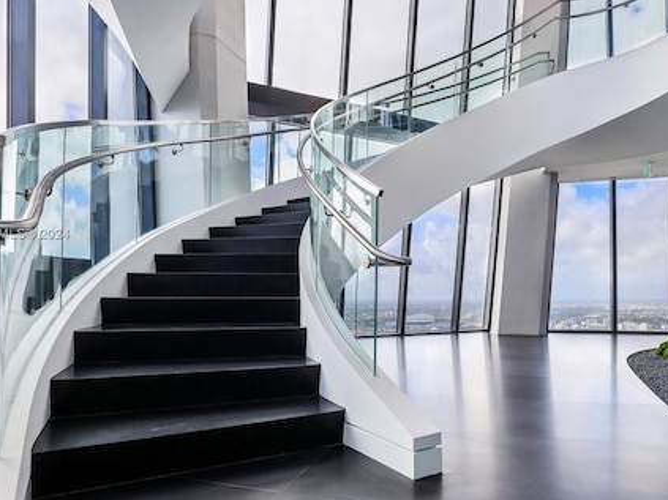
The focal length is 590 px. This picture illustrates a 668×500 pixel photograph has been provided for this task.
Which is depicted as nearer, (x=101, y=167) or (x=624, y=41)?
(x=101, y=167)

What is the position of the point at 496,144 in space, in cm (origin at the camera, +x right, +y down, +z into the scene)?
(232, -151, 829)

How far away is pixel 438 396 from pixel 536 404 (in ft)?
2.81

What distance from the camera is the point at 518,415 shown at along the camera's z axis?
14.8 feet

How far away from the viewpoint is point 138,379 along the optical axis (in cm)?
338

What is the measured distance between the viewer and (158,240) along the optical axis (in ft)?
17.3

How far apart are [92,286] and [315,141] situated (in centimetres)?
211

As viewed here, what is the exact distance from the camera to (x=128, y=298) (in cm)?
415

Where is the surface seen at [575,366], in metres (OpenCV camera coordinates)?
(2.98, 1.44, 7.17)

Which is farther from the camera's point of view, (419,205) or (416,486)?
(419,205)

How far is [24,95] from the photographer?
607cm

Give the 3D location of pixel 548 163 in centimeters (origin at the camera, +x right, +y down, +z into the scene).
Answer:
(364, -147, 978)

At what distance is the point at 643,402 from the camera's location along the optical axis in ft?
16.1

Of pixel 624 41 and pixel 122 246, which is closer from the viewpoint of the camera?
pixel 122 246

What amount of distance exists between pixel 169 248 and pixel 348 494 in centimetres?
328

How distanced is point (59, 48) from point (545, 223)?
8769 millimetres

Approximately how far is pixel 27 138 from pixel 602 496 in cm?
418

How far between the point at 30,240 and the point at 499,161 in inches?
258

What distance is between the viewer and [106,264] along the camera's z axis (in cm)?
472

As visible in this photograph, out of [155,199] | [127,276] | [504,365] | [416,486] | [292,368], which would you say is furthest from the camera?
[504,365]

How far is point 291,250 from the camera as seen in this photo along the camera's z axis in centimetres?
530

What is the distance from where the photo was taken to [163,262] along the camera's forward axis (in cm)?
508

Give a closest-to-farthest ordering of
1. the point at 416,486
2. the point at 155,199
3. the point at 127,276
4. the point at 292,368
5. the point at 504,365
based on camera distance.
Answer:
the point at 416,486
the point at 292,368
the point at 127,276
the point at 155,199
the point at 504,365
